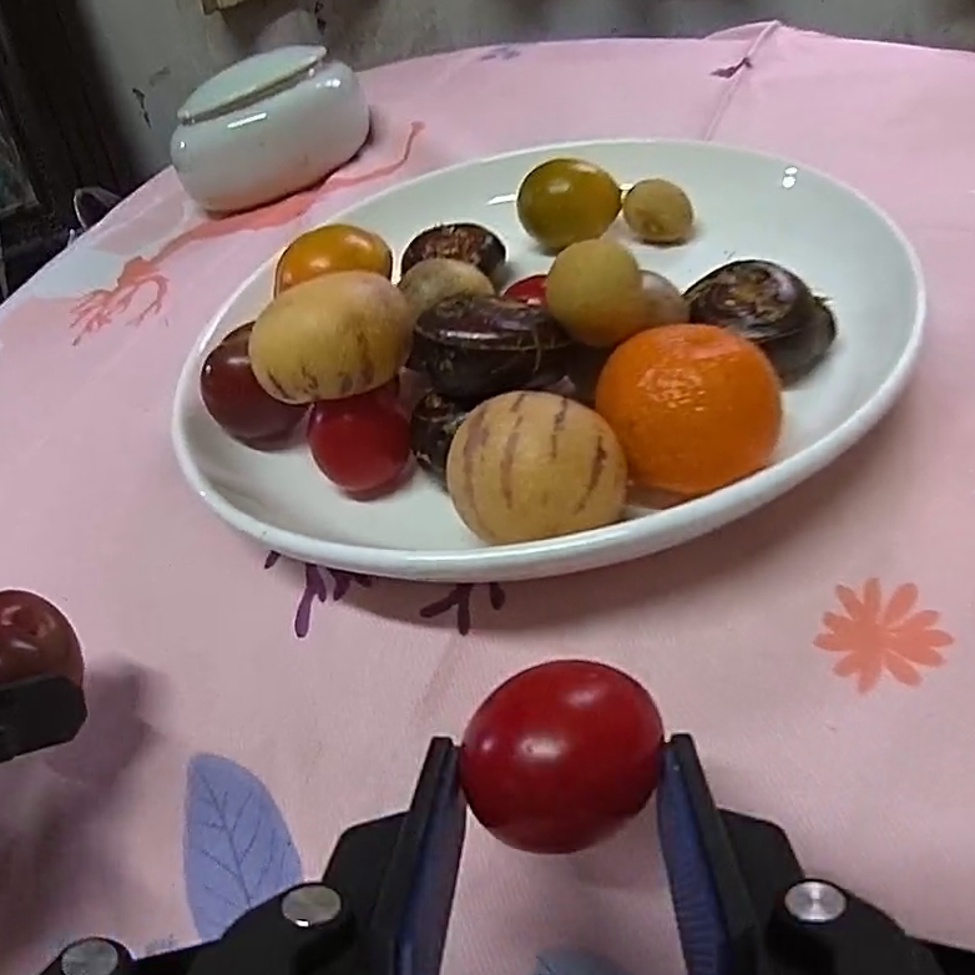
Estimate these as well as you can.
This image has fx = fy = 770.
The white oval plate @ (877,251) is staying where it is; to get the red tomato @ (565,751) there, must it go farther from the camera or closer to it?
Answer:
farther
Fingers open to 0.01 m. Is the red tomato @ (565,751) narrow enough for them?
Answer:
no
In terms of the image's left and right, which way does the white oval plate @ (877,251) go to reach the red tomato @ (565,751)?
Answer:
left
